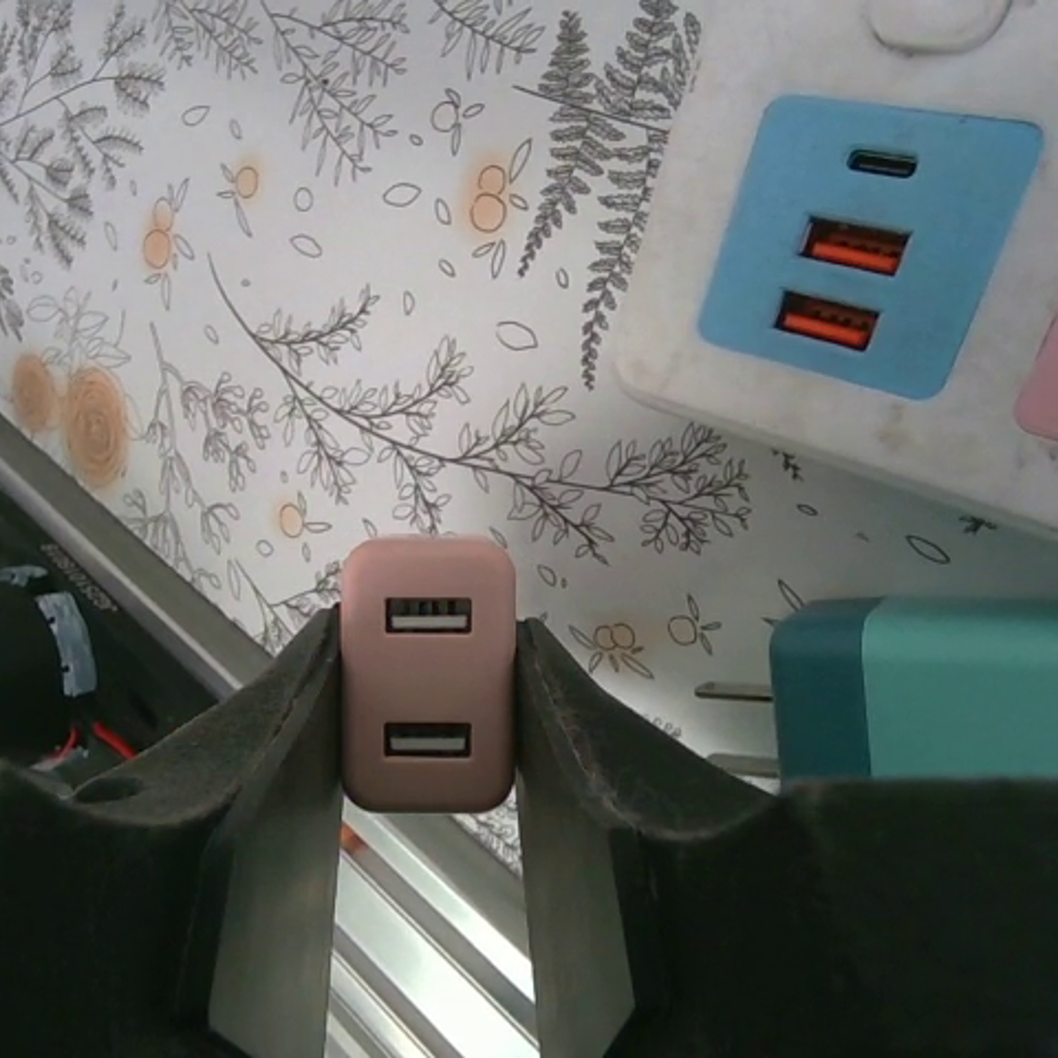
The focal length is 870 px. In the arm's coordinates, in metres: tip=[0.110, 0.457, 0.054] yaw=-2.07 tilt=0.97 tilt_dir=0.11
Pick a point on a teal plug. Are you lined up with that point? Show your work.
Teal plug: pixel (957, 688)
Going straight down, the gripper lands at: (562, 598)
Error right in the picture: about 0.076 m
Error up in the picture: about 0.002 m
Picture right, in the arm's axes = (cos(yaw), sin(yaw)) = (cos(-2.07), sin(-2.07)) = (-0.479, -0.878)
Picture up, in the arm's axes = (-sin(yaw), cos(yaw)) = (0.878, -0.479)
Move = error right * picture right + error up * picture up = 0.076 * (-0.479, -0.878) + 0.002 * (0.878, -0.479) = (-0.035, -0.068) m
Goal = tip + move = (0.110, 0.457) + (-0.035, -0.068) = (0.075, 0.389) m
Distance to move = sqrt((-0.035)^2 + (-0.068)^2) = 0.076 m
Lined up (within 0.02 m)? 0.076 >= 0.02, so no
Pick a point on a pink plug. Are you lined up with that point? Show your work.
Pink plug: pixel (426, 706)
Going straight down, the gripper lands at: (562, 598)
Error right in the picture: about 0.016 m (measured parallel to the ground, though from here the point appears left of the landing spot)
Error up in the picture: about -0.004 m
Picture right, in the arm's axes = (cos(yaw), sin(yaw)) = (cos(-2.07), sin(-2.07)) = (-0.479, -0.878)
Picture up, in the arm's axes = (-sin(yaw), cos(yaw)) = (0.878, -0.479)
Move = error right * picture right + error up * picture up = 0.016 * (-0.479, -0.878) + (-0.004) * (0.878, -0.479) = (-0.011, -0.012) m
Goal = tip + move = (0.110, 0.457) + (-0.011, -0.012) = (0.099, 0.445) m
Distance to move = sqrt((-0.011)^2 + (-0.012)^2) = 0.016 m
Lined up (within 0.02 m)? 0.016 < 0.02, so yes
